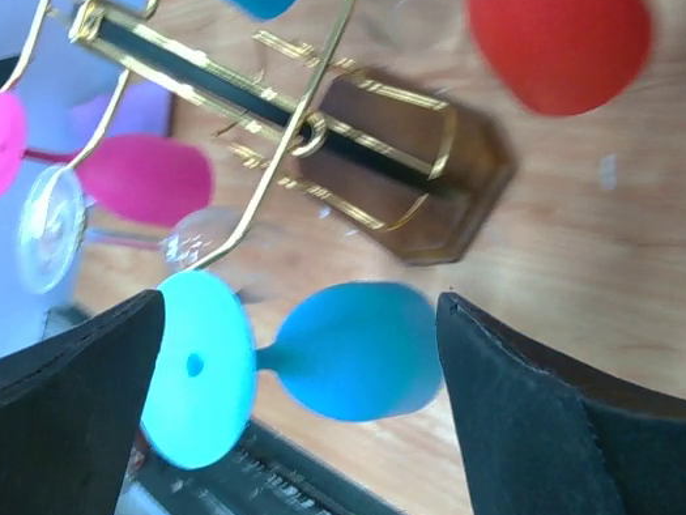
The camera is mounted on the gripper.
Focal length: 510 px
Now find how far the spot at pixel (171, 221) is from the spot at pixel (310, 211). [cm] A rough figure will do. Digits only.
14
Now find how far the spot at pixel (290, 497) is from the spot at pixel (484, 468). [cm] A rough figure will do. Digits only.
43
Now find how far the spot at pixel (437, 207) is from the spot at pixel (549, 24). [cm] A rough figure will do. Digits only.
21
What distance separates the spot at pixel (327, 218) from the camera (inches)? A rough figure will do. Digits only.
20
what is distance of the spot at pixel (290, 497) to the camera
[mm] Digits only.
490
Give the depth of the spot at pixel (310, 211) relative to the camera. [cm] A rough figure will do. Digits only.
52
